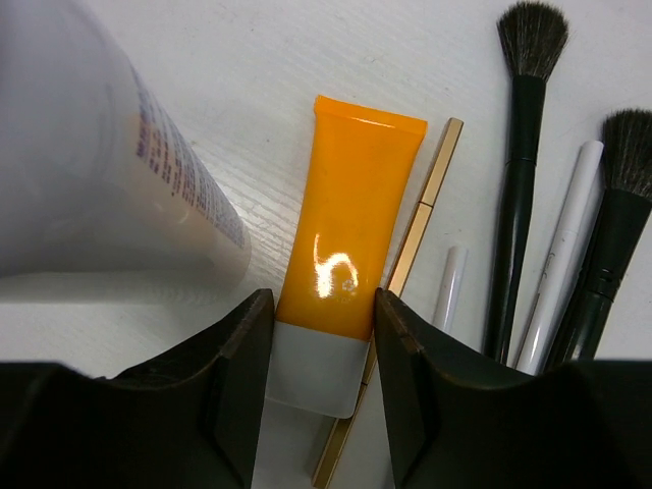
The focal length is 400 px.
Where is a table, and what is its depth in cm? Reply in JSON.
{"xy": [256, 61], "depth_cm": 17.0}
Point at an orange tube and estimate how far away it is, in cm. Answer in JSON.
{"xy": [351, 215], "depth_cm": 14.4}
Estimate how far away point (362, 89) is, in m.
0.170
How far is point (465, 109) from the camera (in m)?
0.171
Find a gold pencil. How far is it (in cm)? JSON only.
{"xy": [422, 215], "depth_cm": 16.0}
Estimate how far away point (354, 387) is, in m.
0.141
